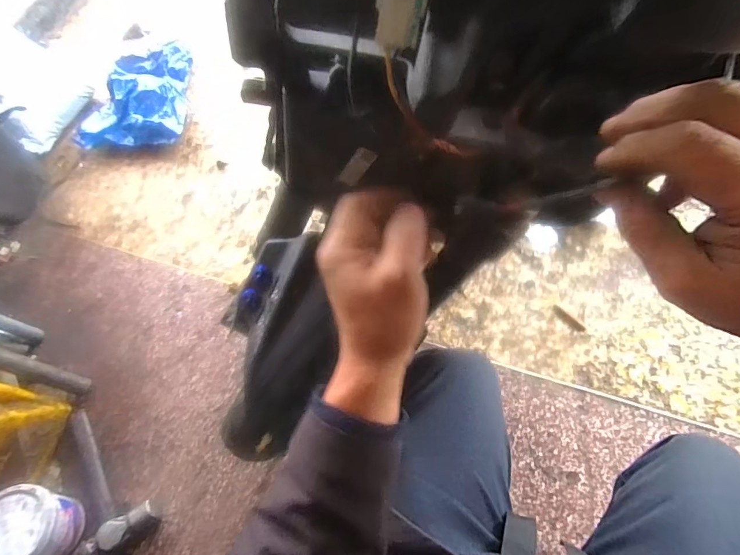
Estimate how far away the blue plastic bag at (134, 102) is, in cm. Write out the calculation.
Edge pixels: (78, 126), (185, 126)
Actual size ≈ 27.6 cm
Size in the image = 185 − 78 = 107 px
Focal length ≈ 440 px
Distance from the camera = focal length × actual size / size in the image = 440 × 27.6 / 107 = 113.5 cm
